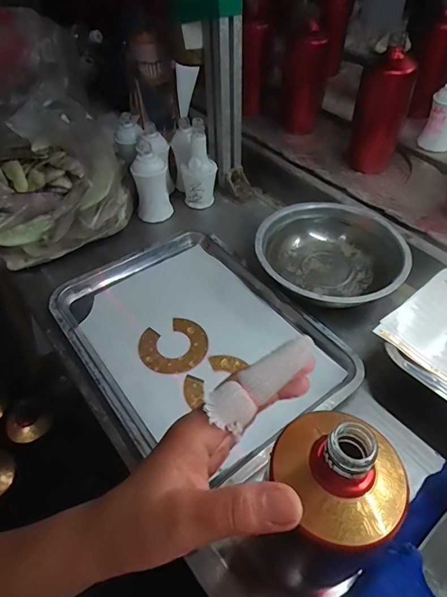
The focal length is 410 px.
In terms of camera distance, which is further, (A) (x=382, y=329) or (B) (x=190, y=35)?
(B) (x=190, y=35)

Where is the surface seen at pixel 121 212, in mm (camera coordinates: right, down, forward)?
(-156, -131, 633)

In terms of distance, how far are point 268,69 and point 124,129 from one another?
1.134ft

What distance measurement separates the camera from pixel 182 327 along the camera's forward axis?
0.532m

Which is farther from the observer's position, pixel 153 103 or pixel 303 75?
pixel 303 75

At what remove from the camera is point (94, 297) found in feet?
1.860

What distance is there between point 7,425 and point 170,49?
65.1 centimetres

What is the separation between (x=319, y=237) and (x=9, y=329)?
3.169ft

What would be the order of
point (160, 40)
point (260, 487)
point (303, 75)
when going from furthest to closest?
point (303, 75)
point (160, 40)
point (260, 487)

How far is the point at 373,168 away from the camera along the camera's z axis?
2.422ft

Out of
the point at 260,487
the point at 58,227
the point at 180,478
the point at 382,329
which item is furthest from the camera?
the point at 58,227

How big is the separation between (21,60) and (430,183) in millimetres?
701

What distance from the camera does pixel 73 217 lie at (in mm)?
577

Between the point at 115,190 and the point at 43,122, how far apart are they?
17.5 centimetres

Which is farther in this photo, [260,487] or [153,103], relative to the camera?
[153,103]

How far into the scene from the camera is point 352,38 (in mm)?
1223

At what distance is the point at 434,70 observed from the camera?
0.807m

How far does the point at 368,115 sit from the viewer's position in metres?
0.681

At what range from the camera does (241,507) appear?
187 millimetres

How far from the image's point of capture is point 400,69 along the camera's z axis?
2.059 feet

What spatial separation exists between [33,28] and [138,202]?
379 mm

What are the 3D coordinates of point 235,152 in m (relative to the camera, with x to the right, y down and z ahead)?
(0.021, -0.251, 0.713)

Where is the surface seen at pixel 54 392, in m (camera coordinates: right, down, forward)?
(-0.271, 0.150, 0.664)
